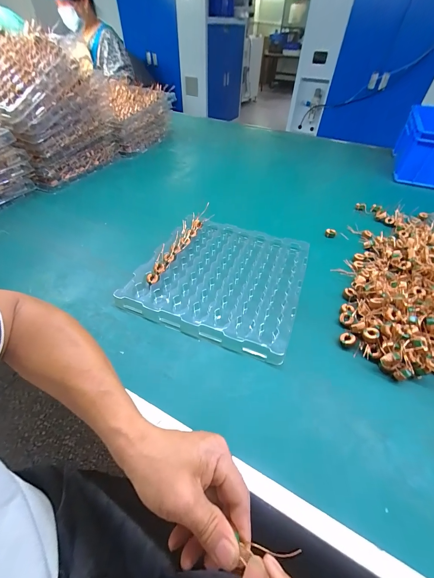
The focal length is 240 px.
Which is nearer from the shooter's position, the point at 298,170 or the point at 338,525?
the point at 338,525

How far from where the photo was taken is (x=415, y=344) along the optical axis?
1.105 feet

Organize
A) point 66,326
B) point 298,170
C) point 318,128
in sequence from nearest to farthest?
1. point 66,326
2. point 298,170
3. point 318,128

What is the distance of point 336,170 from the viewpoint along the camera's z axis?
1.092 meters

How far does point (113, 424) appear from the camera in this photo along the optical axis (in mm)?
232

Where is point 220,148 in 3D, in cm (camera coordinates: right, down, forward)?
(1.6, -61.8, 107.4)

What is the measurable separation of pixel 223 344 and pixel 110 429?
18.2cm

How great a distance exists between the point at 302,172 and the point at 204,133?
47.9 cm

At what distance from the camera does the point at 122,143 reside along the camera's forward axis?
0.832 m

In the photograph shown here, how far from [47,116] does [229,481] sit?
843mm

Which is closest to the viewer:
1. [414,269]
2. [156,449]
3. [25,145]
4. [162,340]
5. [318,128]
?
[156,449]

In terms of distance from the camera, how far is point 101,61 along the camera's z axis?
1229 mm

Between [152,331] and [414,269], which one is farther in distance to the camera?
[414,269]

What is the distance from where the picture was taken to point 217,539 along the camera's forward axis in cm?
19.1

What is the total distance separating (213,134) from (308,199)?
1.819 ft

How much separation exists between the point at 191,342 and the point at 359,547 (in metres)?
0.277

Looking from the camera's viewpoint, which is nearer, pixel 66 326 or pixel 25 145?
pixel 66 326

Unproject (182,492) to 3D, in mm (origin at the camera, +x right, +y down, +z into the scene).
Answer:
(-27, 162, 194)

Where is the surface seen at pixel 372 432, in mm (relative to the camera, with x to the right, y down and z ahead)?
(189, 175, 297)

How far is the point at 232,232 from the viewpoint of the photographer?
1.831 ft

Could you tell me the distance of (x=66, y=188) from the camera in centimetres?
69.3

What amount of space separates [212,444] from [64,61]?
0.868 metres

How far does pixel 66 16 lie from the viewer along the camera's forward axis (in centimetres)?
117.1
